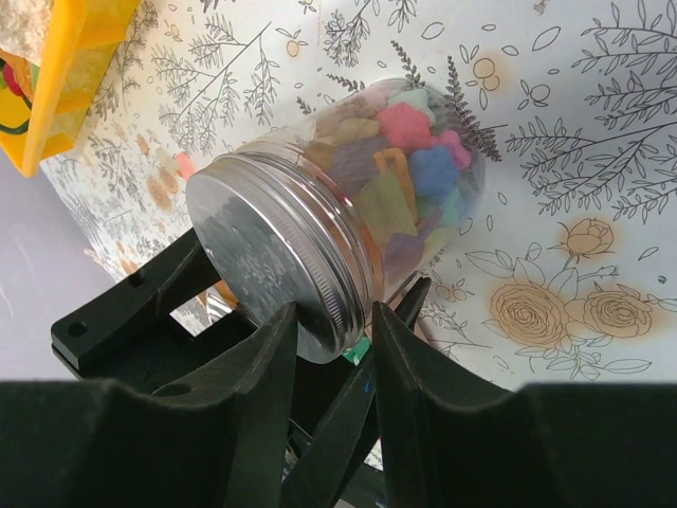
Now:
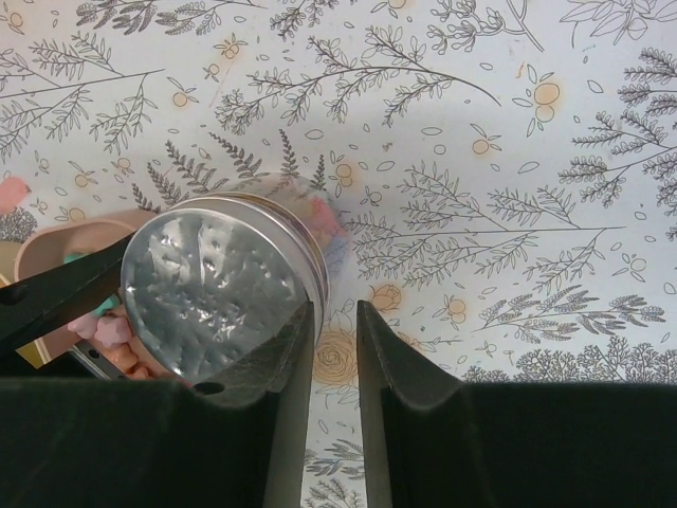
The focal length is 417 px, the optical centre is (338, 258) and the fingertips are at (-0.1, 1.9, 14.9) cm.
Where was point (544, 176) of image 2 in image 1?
out of view
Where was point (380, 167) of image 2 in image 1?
[537, 44]
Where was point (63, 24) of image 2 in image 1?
[197, 17]
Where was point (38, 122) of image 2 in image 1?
[215, 114]
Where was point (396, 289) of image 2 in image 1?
[602, 224]
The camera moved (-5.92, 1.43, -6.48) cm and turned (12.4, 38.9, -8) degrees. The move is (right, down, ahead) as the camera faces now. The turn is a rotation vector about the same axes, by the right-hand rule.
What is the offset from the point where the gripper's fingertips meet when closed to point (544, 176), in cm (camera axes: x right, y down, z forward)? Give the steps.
Same point in image 1: out of view, so can't triangulate
Estimated depth ≈ 23.2 cm
Right of the camera = (x − centre x) × depth / focal length = (544 − 338) × 23.2 / 417 = 11.5 cm
Down from the camera = (y − centre y) × depth / focal length = (176 − 258) × 23.2 / 417 = -4.6 cm
From the fingertips = (right, down, depth) − fingertips = (11.5, -4.6, 23.2) − (-0.1, 1.9, 14.9) = (11.6, -6.5, 8.3) cm
Would the fingertips close on that exact spot? no
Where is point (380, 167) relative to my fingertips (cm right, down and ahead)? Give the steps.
Same point in image 1: (537, 44)
Lens distortion: small
Without the rotation = (537, 44) rotated by (-12.4, -38.9, 8) degrees = (253, 169)
Disparity in x = 253 − 380 = -127 px
Pixels from centre = 253 − 338 = -85 px
Depth = (focal length × move right − pixels from centre × move ahead) / disparity = (417 × (-5.92) − (-85) × (-6.48)) / (-127) = (-2468.64 − 550.8) / (-127) = -3019.44 / (-127) = 23.8 cm
Right of the camera = (x − centre x) × depth / focal length = (380 − 338) × 23.8 / 417 = 2.4 cm
Down from the camera = (y − centre y) × depth / focal length = (167 − 258) × 23.8 / 417 = -5.2 cm
From the fingertips = (right, down, depth) − fingertips = (2.4, -5.2, 23.8) − (-0.1, 1.9, 14.9) = (2.5, -7.1, 8.9) cm
Would the fingertips close on that exact spot? no
